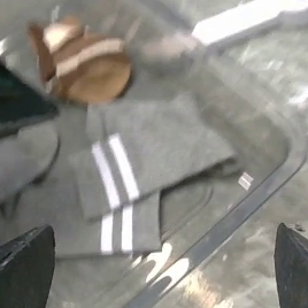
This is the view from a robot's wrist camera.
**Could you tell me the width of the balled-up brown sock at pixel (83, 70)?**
Maybe 9.8 centimeters.

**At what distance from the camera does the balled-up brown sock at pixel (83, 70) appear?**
Roughly 49.0 centimeters.

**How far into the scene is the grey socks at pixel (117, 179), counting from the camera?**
The grey socks at pixel (117, 179) sits about 43.5 centimeters away.

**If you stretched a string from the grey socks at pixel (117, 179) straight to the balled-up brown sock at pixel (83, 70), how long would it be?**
Around 13.9 centimeters.

